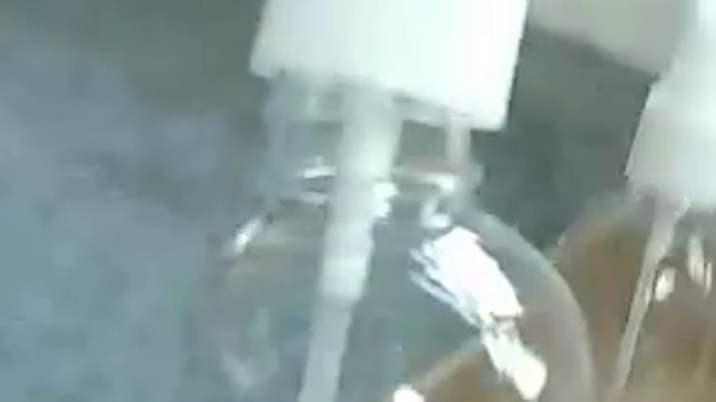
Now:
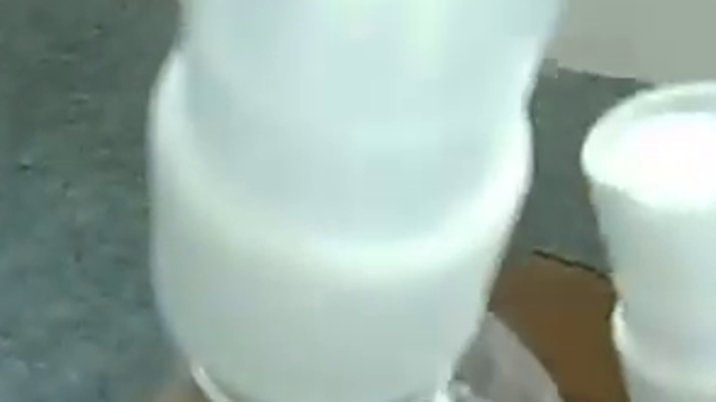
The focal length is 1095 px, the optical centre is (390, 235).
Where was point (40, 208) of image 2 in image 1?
hidden
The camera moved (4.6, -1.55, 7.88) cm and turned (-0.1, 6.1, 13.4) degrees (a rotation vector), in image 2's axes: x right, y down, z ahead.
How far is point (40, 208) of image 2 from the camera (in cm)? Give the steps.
In image 1: hidden, so can't triangulate
Depth ≈ 33.4 cm
